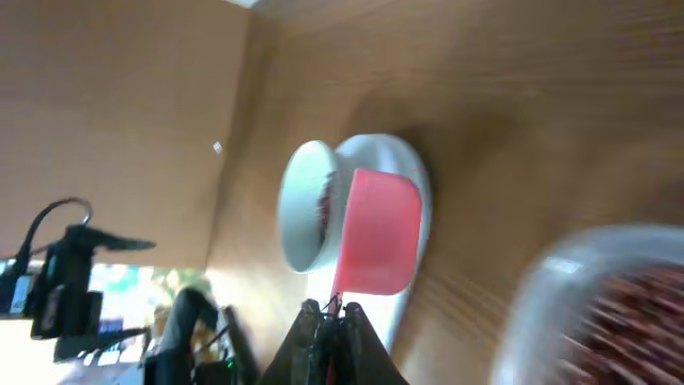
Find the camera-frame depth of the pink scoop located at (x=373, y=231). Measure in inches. About 4.6 inches.
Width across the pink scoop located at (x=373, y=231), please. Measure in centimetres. About 2.7 centimetres.
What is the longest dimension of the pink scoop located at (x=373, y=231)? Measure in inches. About 1.7 inches.
